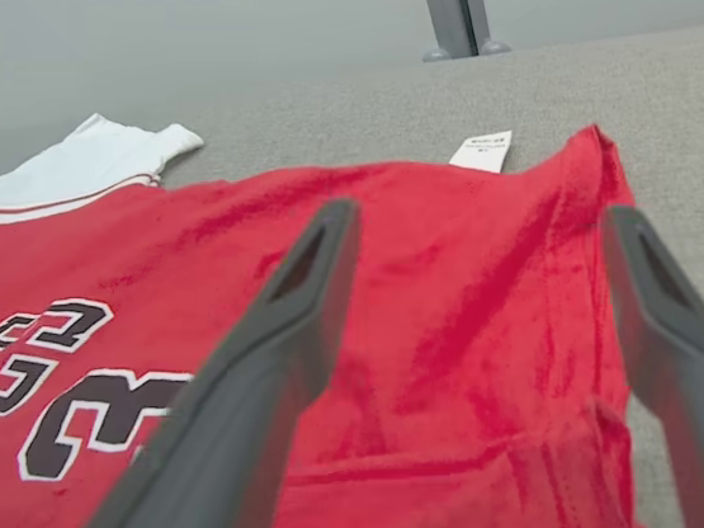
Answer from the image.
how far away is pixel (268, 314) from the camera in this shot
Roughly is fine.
88 mm
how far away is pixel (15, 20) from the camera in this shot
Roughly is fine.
863 mm
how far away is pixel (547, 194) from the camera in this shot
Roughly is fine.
237 mm
